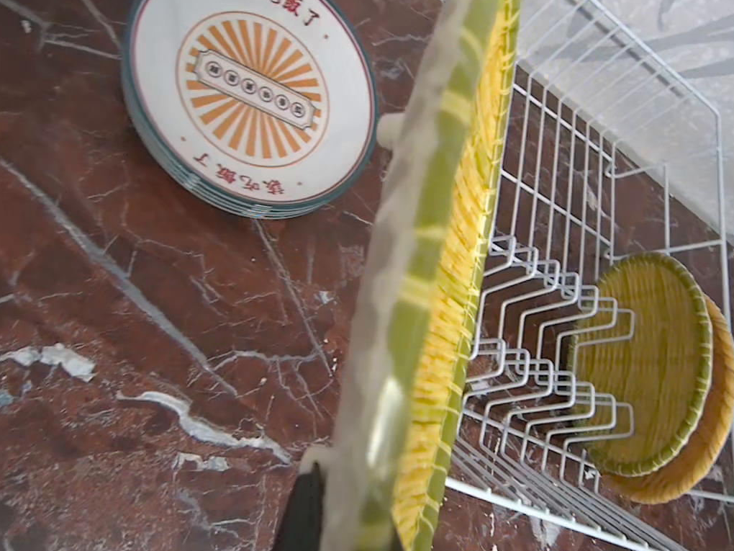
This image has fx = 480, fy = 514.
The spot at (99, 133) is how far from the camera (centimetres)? 32.1 centimetres
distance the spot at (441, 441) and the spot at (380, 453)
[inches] 4.2 inches
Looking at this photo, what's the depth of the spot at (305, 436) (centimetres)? 36.5 centimetres
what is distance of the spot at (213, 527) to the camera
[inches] 12.8 inches
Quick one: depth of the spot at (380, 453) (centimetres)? 7.0 centimetres
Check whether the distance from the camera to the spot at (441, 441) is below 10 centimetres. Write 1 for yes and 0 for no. 0
